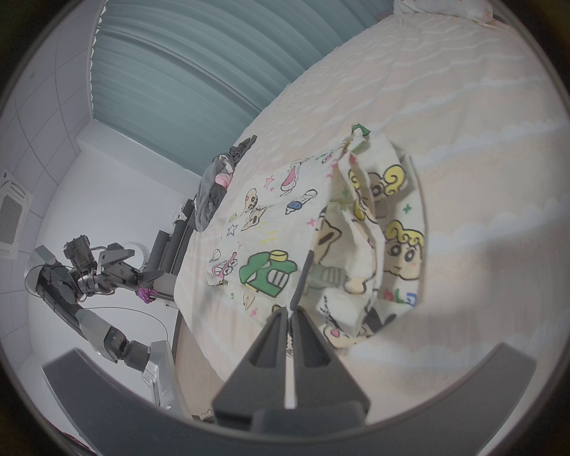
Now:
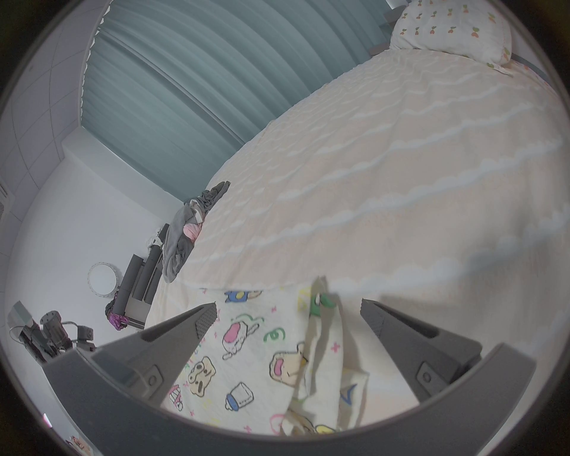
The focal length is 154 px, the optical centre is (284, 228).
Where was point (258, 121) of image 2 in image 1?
[273, 88]
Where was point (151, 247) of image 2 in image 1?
[176, 222]
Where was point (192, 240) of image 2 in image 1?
[225, 186]
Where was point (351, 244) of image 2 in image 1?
[374, 109]
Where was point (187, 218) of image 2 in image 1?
[218, 169]
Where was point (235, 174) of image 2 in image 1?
[261, 128]
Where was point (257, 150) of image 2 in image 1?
[280, 106]
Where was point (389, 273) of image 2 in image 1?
[403, 110]
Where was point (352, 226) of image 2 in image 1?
[373, 103]
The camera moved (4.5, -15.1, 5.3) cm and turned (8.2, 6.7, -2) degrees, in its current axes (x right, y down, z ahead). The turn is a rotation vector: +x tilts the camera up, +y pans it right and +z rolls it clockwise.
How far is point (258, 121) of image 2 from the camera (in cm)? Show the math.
Same point in image 1: (273, 88)
Lens distortion: too large to triangulate
Estimated depth ≈ 118.3 cm
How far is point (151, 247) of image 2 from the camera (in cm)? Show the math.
Same point in image 1: (176, 222)
Lens distortion: too large to triangulate
Estimated depth ≈ 186.3 cm
